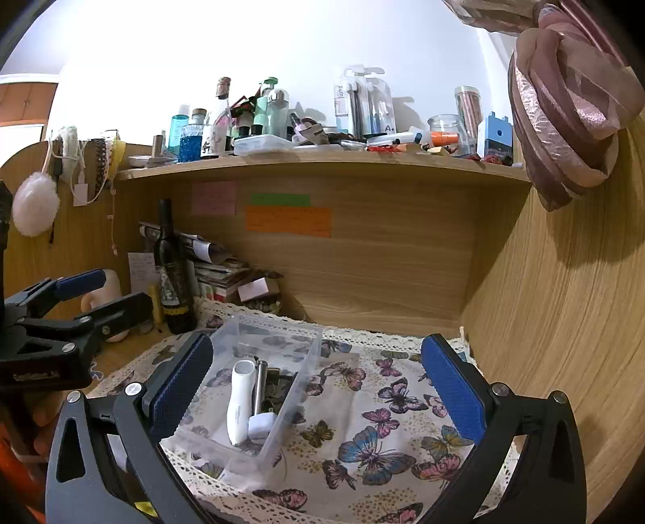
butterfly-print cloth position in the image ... (374, 439)
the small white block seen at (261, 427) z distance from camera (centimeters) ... 24.4
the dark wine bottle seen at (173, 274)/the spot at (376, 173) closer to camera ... spot at (376, 173)
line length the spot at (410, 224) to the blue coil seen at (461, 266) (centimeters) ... Not in view.
